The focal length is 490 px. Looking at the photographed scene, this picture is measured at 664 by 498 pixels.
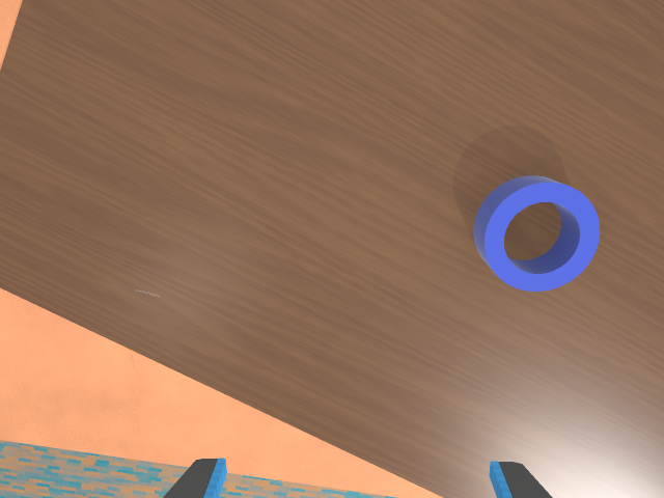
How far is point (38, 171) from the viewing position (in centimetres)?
22.8

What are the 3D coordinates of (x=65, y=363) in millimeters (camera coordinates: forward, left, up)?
(258, 139, -60)

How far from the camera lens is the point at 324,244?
234 millimetres

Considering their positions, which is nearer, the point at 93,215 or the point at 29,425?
the point at 93,215

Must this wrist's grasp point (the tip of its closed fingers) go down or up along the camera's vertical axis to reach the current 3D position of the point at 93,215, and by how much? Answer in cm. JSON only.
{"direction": "up", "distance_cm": 7.2}

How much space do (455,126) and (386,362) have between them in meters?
0.120

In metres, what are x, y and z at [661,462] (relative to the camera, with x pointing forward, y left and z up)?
(0.264, -0.177, -0.114)

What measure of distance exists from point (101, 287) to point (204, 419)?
8.9cm

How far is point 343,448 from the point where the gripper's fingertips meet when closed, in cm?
15.0

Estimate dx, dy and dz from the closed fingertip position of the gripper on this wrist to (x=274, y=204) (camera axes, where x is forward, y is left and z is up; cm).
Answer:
(10.3, 3.3, 7.6)

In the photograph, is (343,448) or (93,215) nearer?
(93,215)

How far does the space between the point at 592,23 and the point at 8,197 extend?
0.270 m

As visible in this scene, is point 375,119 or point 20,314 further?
point 20,314

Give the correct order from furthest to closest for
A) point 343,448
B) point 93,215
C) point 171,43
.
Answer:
1. point 343,448
2. point 93,215
3. point 171,43

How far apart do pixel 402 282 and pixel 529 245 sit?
0.204 ft

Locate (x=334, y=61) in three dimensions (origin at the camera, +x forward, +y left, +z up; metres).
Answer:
(0.211, -0.001, 0.080)

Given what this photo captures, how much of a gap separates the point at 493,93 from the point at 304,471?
217 millimetres

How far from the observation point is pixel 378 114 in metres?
0.216

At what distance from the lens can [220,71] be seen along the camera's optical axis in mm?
213

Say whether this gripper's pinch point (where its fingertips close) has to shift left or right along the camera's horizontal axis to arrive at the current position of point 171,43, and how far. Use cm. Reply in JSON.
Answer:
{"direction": "left", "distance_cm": 7.5}

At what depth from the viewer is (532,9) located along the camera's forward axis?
203mm

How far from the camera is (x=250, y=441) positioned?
0.269 m

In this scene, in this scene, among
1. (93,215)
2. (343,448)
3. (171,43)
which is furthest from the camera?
(343,448)

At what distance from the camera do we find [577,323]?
0.795ft

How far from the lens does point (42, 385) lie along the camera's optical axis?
26.2 cm

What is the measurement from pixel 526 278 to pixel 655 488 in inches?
6.22

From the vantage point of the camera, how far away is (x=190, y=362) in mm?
254
